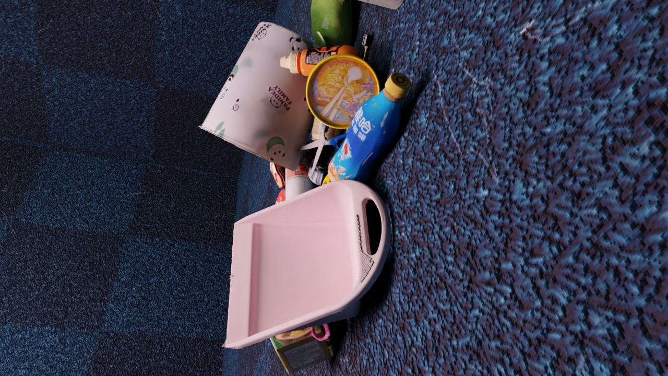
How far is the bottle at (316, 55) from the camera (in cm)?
89.8
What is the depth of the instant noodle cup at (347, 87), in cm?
80.7
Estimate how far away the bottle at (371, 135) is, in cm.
68.9
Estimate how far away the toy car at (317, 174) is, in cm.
106.1
